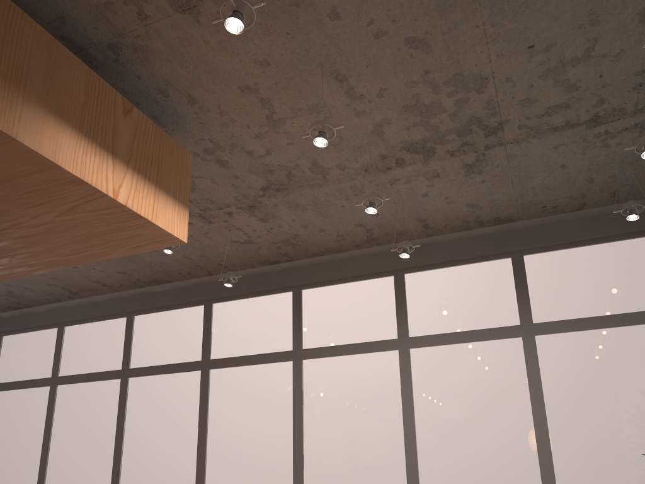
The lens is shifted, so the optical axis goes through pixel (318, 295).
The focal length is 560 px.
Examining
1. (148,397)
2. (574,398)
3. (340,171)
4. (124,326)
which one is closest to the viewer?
(340,171)

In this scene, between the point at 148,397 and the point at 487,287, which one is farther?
the point at 148,397

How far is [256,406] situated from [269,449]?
16.6 inches

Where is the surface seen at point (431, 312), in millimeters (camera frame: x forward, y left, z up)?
(4826, -978, -146)

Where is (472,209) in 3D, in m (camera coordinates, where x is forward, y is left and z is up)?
(4.53, -1.25, 0.70)

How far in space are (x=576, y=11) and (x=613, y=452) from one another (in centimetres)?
297

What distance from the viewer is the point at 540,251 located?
460 centimetres

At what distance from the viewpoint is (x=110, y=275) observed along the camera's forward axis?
582 cm

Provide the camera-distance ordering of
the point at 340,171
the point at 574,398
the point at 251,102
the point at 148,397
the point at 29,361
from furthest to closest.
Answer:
1. the point at 29,361
2. the point at 148,397
3. the point at 574,398
4. the point at 340,171
5. the point at 251,102

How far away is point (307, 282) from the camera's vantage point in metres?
5.35

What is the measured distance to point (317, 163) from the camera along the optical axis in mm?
3829

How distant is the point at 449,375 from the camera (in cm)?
461

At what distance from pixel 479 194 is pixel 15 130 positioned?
10.6 ft

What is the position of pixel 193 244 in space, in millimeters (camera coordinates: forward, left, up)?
(5094, 1143, 475)

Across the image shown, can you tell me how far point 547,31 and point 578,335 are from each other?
2.42 metres

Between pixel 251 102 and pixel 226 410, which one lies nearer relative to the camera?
pixel 251 102

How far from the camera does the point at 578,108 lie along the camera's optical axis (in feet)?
10.8

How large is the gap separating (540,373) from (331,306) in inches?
74.8

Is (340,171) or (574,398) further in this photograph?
(574,398)

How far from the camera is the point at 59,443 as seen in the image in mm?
6048

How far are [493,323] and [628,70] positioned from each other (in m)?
2.17

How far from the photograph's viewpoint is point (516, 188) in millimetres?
4202

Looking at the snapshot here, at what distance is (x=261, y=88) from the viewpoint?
308 cm
